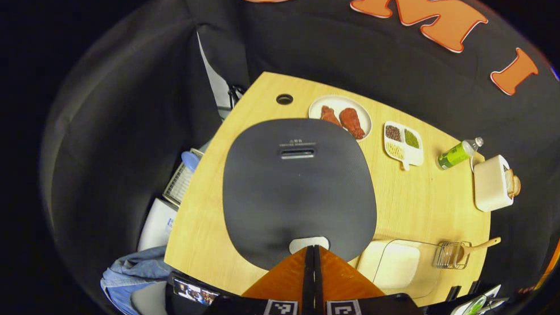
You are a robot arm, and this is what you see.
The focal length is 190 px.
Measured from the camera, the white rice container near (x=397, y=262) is 31 centimeters away.
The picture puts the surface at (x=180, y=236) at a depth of 37 centimeters.
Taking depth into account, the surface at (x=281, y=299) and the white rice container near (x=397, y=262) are 44 centimeters apart.
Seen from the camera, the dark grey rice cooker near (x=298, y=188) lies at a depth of 23 centimeters.
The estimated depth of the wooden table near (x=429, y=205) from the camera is 38 centimeters.
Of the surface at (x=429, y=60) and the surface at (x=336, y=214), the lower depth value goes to the surface at (x=336, y=214).
